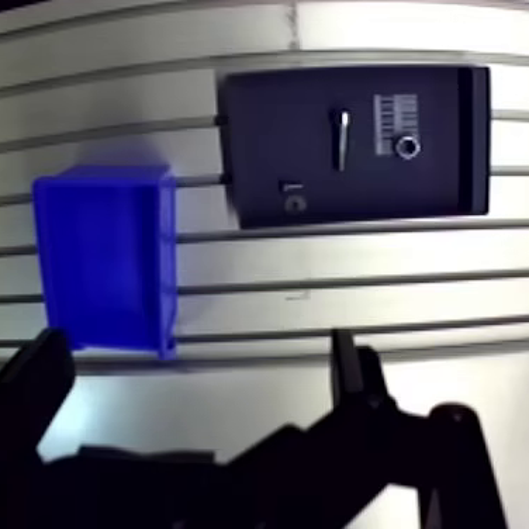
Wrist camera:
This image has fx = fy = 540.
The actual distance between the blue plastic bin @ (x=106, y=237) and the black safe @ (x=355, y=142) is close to 23.1 centimetres.
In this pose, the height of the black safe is 2.9 centimetres.
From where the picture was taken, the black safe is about 43.1 centimetres away.
